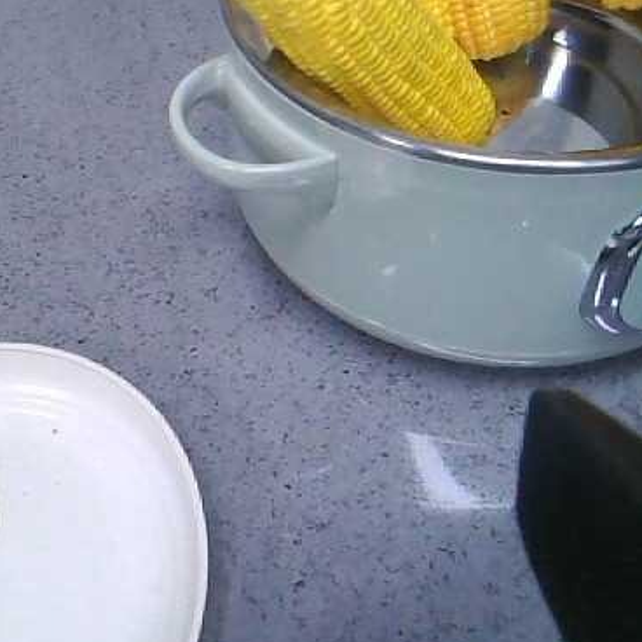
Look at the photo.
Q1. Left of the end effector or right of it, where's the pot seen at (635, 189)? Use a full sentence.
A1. To center on the pot seen at (635, 189), the arm must translate right.

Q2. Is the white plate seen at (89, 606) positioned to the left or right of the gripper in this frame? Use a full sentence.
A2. The white plate seen at (89, 606) lies to the gripper's left.

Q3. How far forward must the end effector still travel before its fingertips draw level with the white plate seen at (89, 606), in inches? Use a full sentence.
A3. Counting only the direction the gripper points, the white plate seen at (89, 606) is ahead of the jaw tips by 5.7 inches.

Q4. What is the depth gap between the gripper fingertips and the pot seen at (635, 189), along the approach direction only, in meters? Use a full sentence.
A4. In the gripper's forward direction, the gap from the tips to the pot seen at (635, 189) measures 0.155 meters.

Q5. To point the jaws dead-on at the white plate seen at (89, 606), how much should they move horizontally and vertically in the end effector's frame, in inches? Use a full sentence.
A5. In the gripper frame, pointing the fingers straight at the white plate seen at (89, 606) calls for a shift of 2.3 inches to the left and 6.7 inches down.

